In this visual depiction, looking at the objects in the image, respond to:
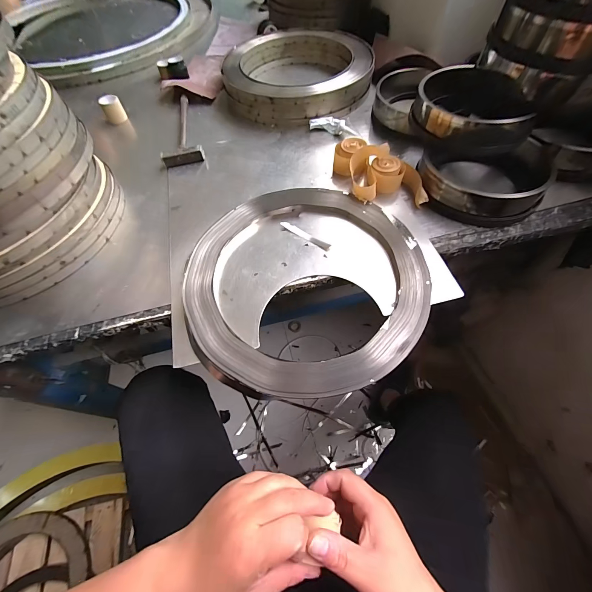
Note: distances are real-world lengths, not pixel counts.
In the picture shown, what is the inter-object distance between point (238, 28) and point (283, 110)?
0.550 meters

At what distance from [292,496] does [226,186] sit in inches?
17.44

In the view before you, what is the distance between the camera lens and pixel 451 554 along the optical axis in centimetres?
38.7

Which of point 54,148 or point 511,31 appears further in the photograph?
point 511,31

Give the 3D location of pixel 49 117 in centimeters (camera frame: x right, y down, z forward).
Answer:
(-29.7, -21.5, 34.2)

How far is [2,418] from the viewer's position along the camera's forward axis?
999mm

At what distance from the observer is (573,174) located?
0.442 metres

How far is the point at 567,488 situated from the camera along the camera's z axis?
772 millimetres

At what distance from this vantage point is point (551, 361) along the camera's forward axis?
0.779m

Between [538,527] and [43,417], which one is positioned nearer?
[538,527]

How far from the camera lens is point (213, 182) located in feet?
1.589

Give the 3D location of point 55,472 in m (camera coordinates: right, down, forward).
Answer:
(-0.712, 0.522, 0.840)

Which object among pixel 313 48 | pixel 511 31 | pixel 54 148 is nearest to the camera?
pixel 54 148

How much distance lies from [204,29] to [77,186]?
77.9cm

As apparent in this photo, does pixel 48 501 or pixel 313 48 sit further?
pixel 48 501

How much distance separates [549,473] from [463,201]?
0.900 meters

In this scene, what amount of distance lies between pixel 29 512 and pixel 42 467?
0.360 feet

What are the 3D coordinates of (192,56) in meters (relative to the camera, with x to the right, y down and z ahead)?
(-0.277, -0.638, 0.756)

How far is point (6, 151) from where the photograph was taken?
29.8 centimetres

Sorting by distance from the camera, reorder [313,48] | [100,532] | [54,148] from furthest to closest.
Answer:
[100,532] → [313,48] → [54,148]

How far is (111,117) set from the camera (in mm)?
599

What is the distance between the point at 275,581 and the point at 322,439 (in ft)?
2.573

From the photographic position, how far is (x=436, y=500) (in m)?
0.431
